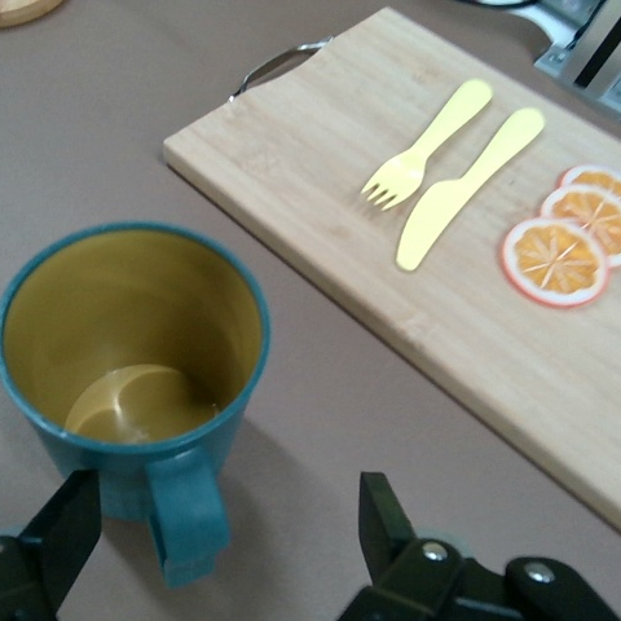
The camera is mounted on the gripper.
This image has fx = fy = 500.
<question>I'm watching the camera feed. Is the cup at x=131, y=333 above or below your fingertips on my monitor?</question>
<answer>above</answer>
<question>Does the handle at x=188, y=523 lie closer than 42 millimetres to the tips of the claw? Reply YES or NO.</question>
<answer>YES</answer>
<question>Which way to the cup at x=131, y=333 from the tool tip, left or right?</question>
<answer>left</answer>
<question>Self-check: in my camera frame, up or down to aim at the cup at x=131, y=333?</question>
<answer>up</answer>
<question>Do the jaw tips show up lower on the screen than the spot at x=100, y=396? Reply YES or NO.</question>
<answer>YES</answer>
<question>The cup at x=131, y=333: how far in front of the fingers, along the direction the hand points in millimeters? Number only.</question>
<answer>61</answer>
